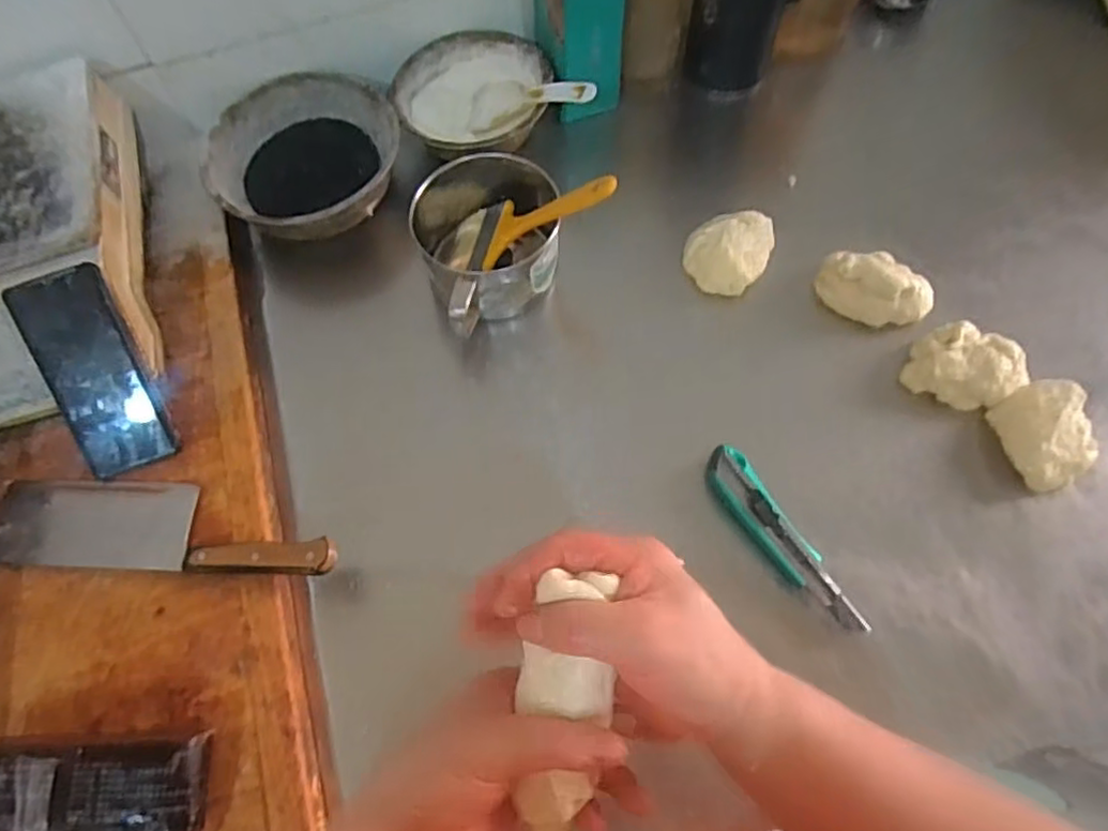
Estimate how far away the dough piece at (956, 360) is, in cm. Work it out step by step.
Edges: (899, 376), (1029, 376)
Real size across the view ≈ 11.0 cm
Apparent size = 1029 - 899 = 130 px
Focal length ≈ 690 px
Distance = focal length × real size / apparent size = 690 × 11.0 / 130 = 58.4 cm
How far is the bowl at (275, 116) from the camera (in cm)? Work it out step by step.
Edges: (204, 156), (397, 156)
Real size across the view ≈ 19.8 cm
Apparent size = 397 - 204 = 193 px
Distance = focal length × real size / apparent size = 690 × 19.8 / 193 = 70.8 cm
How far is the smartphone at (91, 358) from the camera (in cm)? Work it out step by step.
Edges: (46, 274), (138, 467)
Real size across the view ≈ 17.5 cm
Apparent size = √((138 - 46)² + (467 - 274)²) = 214 px
Distance = focal length × real size / apparent size = 690 × 17.5 / 214 = 56.4 cm
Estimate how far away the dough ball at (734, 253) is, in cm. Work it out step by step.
Edges: (682, 253), (771, 253)
Real size across the view ≈ 8.4 cm
Apparent size = 771 - 682 = 89 px
Distance = focal length × real size / apparent size = 690 × 8.4 / 89 = 65.1 cm
